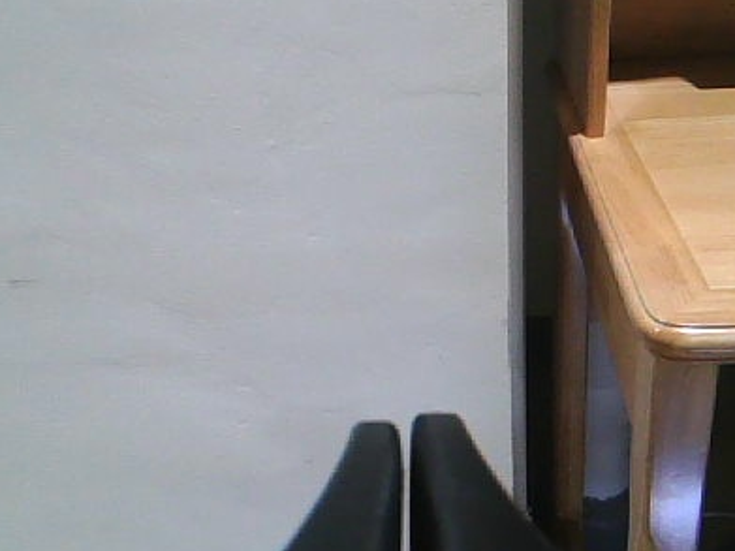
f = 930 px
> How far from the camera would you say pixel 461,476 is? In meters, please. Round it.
0.10 meters
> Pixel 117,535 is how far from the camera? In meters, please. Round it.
1.01 meters
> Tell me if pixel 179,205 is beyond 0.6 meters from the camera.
yes
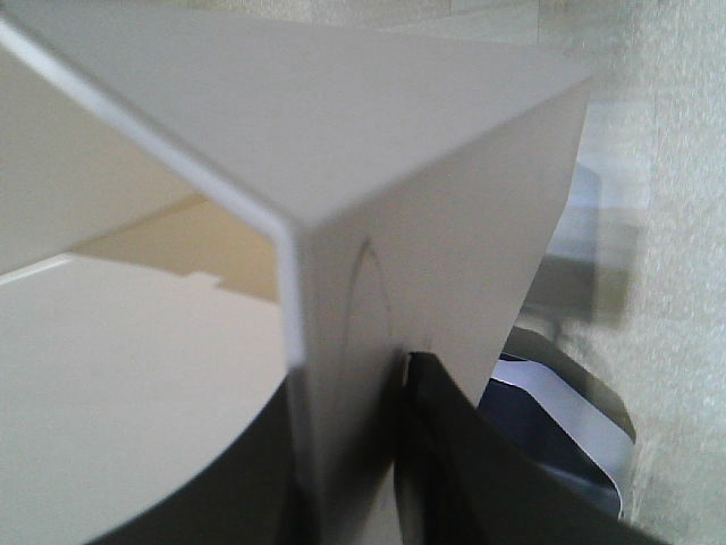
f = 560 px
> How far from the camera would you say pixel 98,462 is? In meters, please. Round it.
0.26 meters
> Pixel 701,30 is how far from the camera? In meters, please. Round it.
0.66 meters
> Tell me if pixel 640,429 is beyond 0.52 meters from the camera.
yes
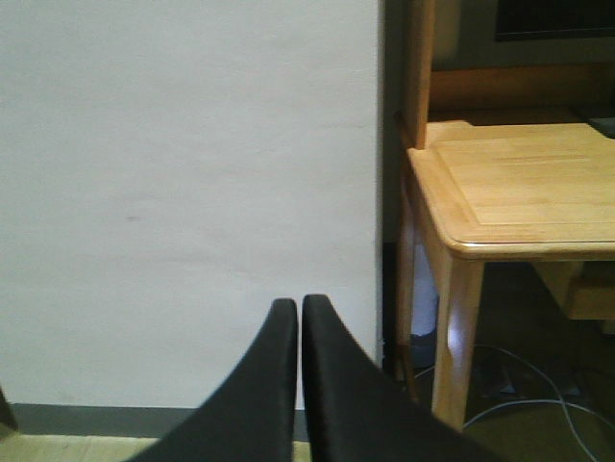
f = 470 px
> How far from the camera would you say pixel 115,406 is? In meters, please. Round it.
1.14 meters
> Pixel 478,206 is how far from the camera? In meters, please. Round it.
0.60 meters
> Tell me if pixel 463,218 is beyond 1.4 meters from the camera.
no
